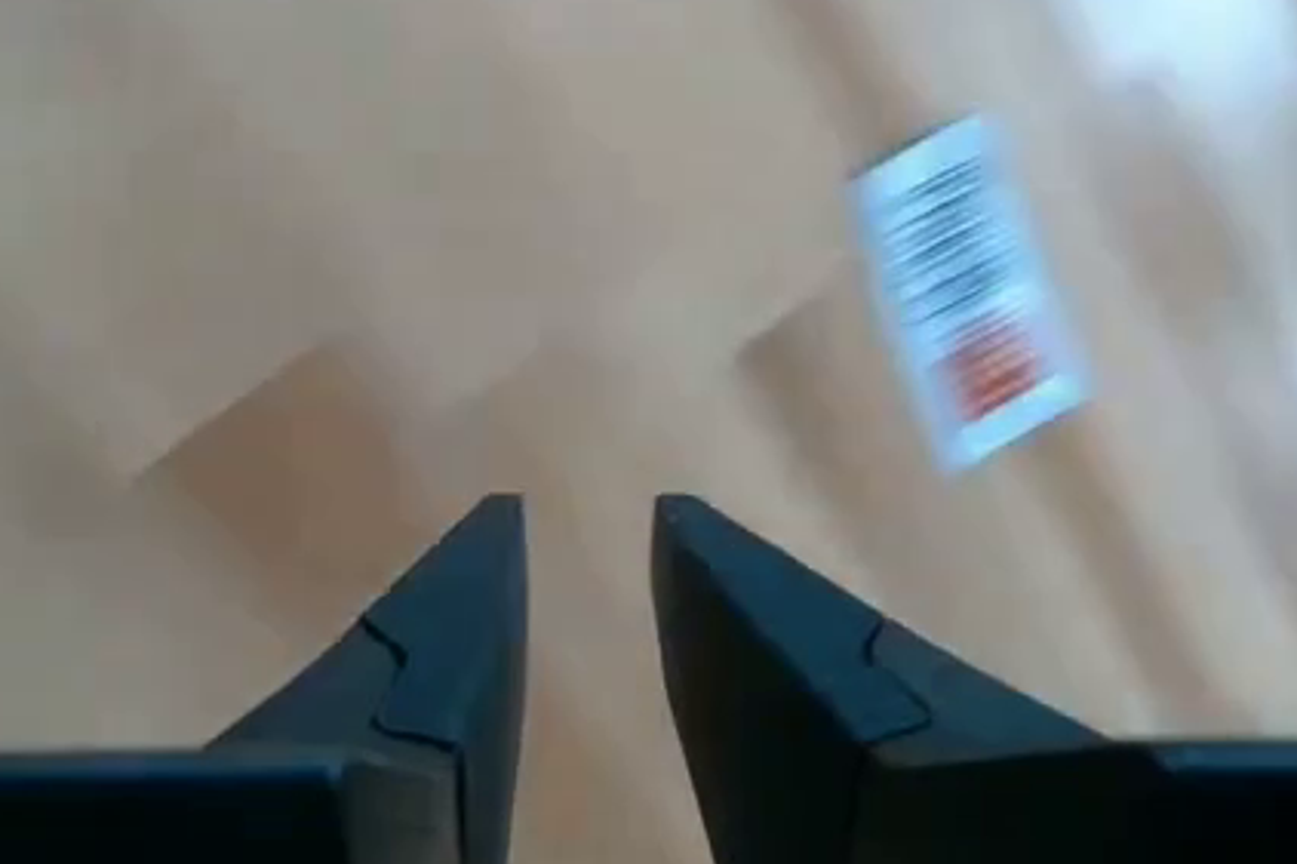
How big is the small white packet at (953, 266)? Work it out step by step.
Physical size ≈ 6.3 cm
Endpoints: (910, 149), (1017, 437)
Size in pixels = √((1017 - 910)² + (437 - 149)²) = 307 px
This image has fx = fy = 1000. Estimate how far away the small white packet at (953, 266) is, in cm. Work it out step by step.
Depth = focal length × physical size / size in pixels = 1000 × 6.3 / 307 = 20.5 cm
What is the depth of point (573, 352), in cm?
17.1
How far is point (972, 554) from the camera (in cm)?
20.2
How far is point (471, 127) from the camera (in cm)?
16.2
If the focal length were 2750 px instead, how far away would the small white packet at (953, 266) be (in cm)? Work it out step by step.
Depth = focal length × physical size / size in pixels = 2750 × 6.3 / 307 = 56.4 cm
